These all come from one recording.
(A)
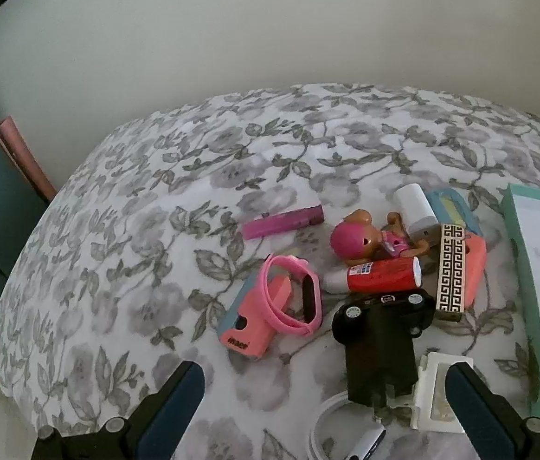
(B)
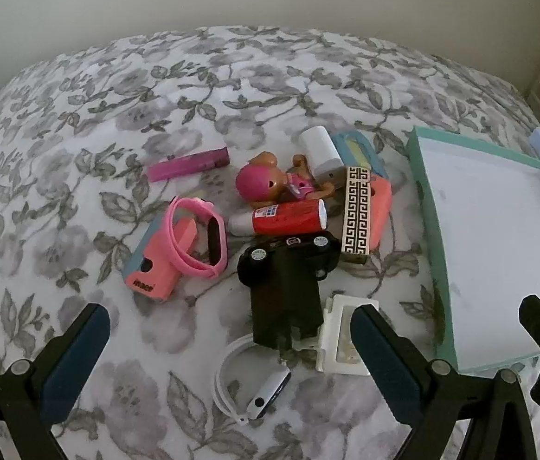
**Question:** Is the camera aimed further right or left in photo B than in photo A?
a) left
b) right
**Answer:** b

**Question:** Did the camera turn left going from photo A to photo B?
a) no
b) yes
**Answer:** a

